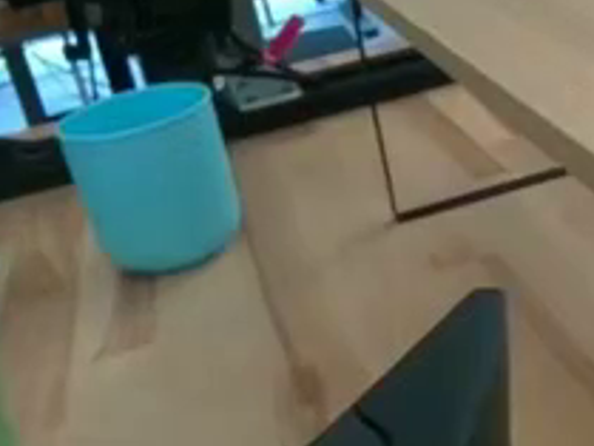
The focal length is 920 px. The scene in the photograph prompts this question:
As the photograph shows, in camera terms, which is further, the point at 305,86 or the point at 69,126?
the point at 305,86

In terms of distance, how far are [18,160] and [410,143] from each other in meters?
0.30

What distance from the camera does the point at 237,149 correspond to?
0.73 metres

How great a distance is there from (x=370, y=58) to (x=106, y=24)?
22.3 cm

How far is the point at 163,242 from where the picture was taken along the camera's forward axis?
551 millimetres

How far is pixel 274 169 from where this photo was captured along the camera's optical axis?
0.68 m

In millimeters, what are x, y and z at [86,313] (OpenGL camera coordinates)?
(-109, -48, -544)

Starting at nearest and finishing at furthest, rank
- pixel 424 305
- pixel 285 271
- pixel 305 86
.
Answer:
pixel 424 305
pixel 285 271
pixel 305 86

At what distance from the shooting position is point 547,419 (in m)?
0.36

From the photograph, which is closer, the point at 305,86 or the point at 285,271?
the point at 285,271

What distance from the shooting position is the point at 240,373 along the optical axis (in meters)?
0.45

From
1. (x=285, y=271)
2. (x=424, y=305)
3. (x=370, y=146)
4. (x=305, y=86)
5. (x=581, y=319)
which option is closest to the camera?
(x=581, y=319)

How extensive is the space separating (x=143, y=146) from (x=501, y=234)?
198 mm

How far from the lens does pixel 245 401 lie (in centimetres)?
42.7

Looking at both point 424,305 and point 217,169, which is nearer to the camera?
point 424,305

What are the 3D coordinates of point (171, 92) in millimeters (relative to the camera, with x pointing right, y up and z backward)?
(-73, 80, -593)

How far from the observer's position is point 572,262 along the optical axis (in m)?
0.46

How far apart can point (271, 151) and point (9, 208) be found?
18.7cm

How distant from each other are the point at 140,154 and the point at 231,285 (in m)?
0.09

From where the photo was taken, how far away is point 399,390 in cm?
7.9

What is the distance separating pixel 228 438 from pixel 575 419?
145 mm

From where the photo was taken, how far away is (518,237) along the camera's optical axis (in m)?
0.50

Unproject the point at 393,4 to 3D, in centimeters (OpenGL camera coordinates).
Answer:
(4.3, 9.8, -41.2)
